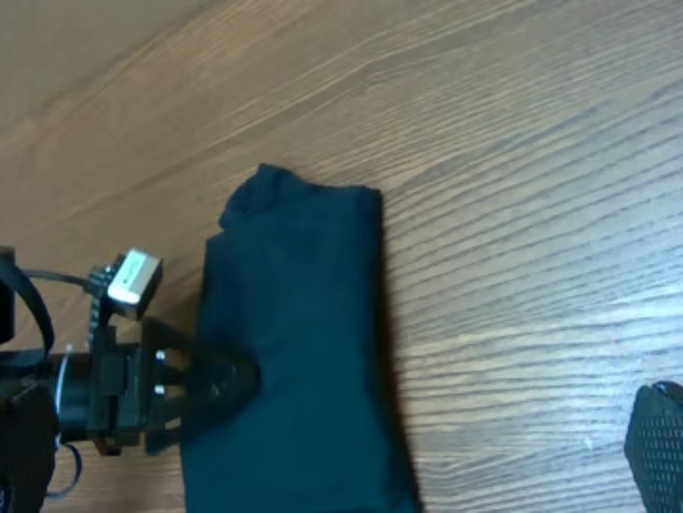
- please estimate depth for the dark cloth at (302, 466)
- Approximately 40 centimetres.
- From the wrist camera's point of view, how high or low is the dark cloth at (302, 466) relative to the gripper's aim?
- 26 centimetres down.
- Tell me if the dark cloth at (302, 466) is further right than the fingers. True or false?
- False.
